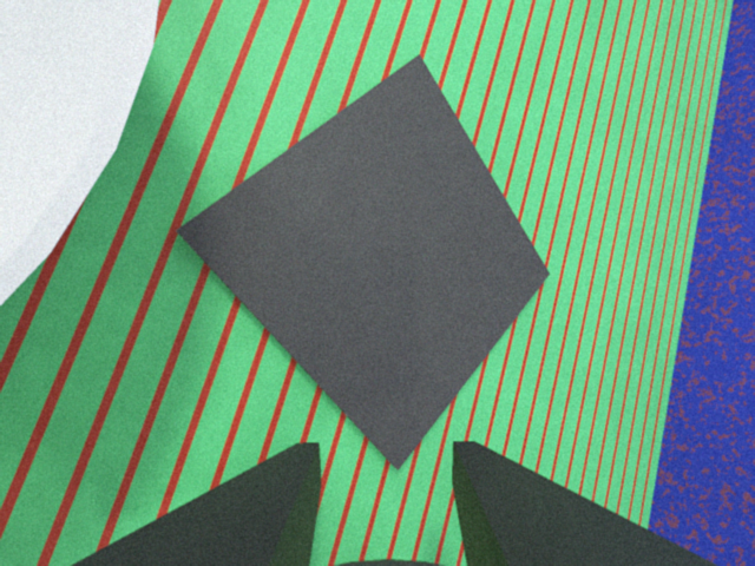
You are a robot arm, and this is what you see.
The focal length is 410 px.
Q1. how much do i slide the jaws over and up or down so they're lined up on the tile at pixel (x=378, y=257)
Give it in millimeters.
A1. 3 millimeters to the left, 50 millimeters up

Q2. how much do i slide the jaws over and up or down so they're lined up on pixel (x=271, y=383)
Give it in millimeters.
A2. 32 millimeters to the left, 17 millimeters up

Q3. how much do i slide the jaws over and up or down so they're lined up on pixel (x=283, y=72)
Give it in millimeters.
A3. 30 millimeters to the left, 104 millimeters up

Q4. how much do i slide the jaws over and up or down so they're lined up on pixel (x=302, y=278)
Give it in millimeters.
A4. 24 millimeters to the left, 46 millimeters up

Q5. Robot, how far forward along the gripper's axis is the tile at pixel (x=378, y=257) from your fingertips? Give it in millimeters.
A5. 32 millimeters

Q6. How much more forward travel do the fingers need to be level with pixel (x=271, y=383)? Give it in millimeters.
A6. 10 millimeters

